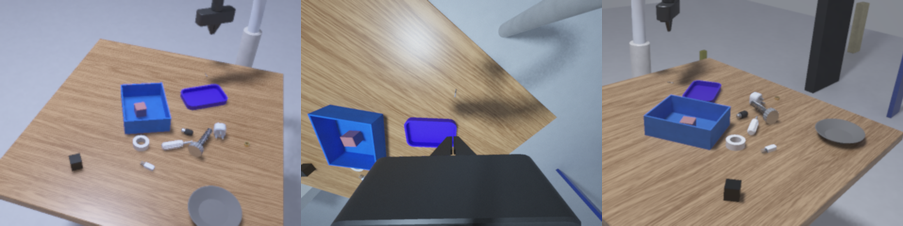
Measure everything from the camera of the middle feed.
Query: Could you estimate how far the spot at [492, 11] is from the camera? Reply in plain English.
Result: The z-distance from the camera to the spot at [492, 11] is 31.2 inches.
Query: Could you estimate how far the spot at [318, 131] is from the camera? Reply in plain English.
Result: The z-distance from the camera to the spot at [318, 131] is 12.6 inches.
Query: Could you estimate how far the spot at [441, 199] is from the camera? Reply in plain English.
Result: The z-distance from the camera to the spot at [441, 199] is 2.7 inches.
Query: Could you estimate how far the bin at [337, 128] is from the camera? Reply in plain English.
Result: The z-distance from the camera to the bin at [337, 128] is 14.9 inches.
